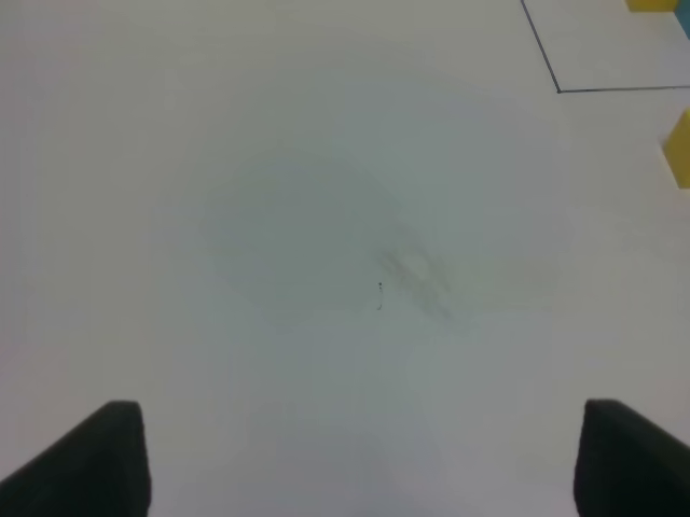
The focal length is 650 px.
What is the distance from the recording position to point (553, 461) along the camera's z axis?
360 mm

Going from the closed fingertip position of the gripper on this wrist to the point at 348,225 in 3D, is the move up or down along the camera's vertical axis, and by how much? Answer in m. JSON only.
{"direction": "up", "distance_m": 0.055}

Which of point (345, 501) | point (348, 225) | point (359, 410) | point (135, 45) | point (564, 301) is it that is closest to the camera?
point (345, 501)

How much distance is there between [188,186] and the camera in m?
0.456

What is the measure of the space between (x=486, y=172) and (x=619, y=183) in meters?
0.095

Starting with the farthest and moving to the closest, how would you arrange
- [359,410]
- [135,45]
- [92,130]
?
[135,45] → [92,130] → [359,410]

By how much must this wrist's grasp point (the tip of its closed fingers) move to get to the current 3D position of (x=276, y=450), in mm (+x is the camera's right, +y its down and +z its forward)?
(-44, 72, 233)

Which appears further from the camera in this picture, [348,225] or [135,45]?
[135,45]

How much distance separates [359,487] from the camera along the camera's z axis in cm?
34.8

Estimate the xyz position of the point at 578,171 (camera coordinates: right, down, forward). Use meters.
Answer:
(0.165, -0.066, 0.478)

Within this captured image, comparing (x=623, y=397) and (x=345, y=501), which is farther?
(x=623, y=397)

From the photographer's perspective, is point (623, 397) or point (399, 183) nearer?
point (623, 397)

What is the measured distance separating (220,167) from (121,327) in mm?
137

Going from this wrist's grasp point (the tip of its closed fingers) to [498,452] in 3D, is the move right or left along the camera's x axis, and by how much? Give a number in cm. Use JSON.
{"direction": "right", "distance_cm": 7.8}

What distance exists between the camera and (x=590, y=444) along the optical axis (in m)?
0.117

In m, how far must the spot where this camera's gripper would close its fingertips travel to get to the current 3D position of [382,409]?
0.255

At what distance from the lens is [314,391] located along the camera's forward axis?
1.235ft

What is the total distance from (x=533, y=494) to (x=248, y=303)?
0.197 metres

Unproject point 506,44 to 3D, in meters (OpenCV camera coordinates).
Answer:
(0.131, -0.184, 0.554)

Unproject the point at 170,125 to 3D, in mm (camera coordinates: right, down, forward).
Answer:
(-134, -102, 488)

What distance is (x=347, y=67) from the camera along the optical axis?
1.743ft

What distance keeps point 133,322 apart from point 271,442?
0.373ft

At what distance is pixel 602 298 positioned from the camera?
41.8cm

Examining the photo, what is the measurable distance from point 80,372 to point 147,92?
0.232 meters

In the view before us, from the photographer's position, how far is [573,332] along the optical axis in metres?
0.405

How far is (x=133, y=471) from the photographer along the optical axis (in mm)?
112

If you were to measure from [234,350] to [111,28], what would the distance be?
319mm
